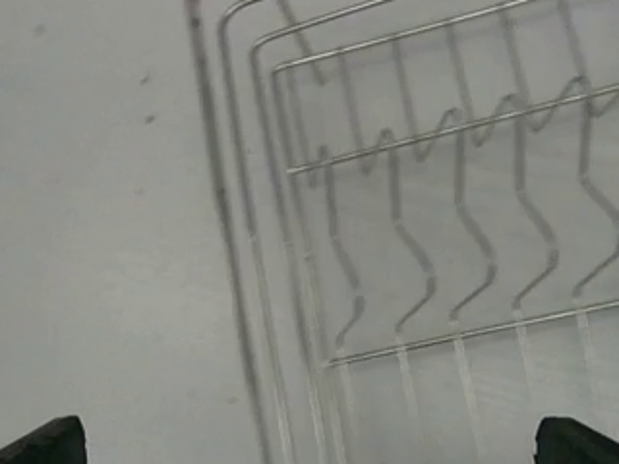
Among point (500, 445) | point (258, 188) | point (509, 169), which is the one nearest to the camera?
point (500, 445)

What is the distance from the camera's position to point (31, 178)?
48.7cm

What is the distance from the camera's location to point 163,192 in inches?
18.21

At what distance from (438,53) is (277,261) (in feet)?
0.49

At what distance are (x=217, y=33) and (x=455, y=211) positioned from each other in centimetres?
18.0

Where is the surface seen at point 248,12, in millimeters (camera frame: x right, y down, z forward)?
(-37, -132, 480)

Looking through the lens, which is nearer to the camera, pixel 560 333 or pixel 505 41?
pixel 560 333

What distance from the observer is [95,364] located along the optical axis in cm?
44.5

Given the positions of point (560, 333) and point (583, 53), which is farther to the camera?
point (583, 53)

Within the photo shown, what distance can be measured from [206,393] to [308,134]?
160mm

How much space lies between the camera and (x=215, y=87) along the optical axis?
471 millimetres

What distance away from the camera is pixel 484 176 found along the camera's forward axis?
41.6 cm

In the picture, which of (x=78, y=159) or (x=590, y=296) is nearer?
(x=590, y=296)

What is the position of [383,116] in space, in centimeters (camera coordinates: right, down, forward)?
(4.2, -6.4, 44.0)

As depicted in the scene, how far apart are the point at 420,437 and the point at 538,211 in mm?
134

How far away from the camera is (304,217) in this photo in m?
0.44

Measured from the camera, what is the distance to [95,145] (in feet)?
1.58

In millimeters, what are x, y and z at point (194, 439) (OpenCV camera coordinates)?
(-65, 117, 419)

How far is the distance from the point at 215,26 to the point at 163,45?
0.115 ft

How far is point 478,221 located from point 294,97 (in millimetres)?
131

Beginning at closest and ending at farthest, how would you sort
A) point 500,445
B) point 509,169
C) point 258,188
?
point 500,445
point 509,169
point 258,188

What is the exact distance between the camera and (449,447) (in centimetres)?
38.4

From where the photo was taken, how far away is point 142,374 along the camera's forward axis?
43.7 centimetres
